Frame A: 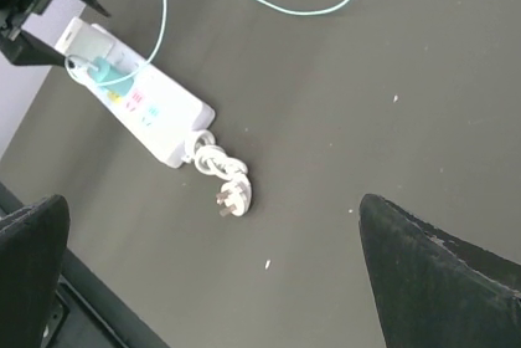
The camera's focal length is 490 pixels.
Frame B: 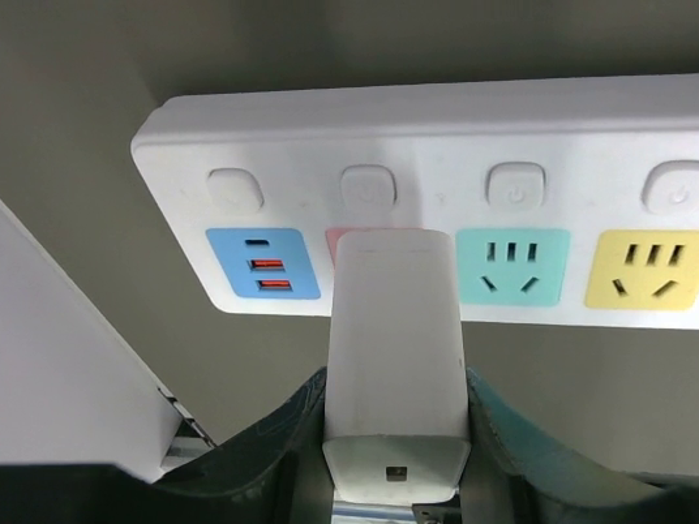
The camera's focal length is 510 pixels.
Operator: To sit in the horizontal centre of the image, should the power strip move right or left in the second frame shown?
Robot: left
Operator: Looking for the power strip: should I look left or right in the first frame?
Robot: left
